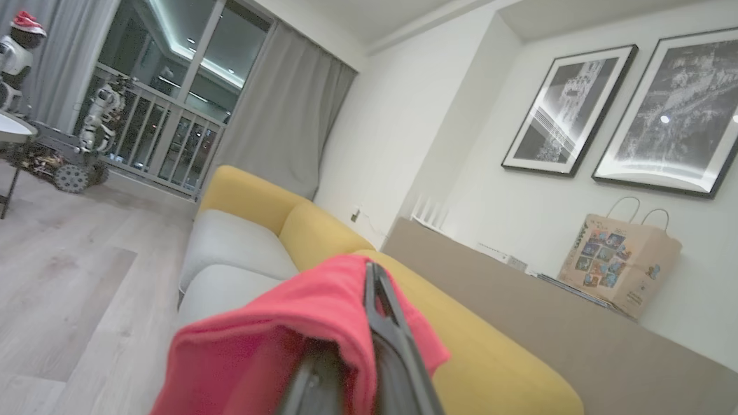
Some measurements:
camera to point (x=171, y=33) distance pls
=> 3.38m
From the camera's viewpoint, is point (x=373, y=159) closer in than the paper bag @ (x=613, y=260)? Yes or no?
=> No
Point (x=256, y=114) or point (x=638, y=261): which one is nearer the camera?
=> Point (x=638, y=261)
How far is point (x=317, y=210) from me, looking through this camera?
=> 2.56m
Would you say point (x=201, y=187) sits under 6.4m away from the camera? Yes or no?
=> Yes
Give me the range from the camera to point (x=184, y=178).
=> 3.59m
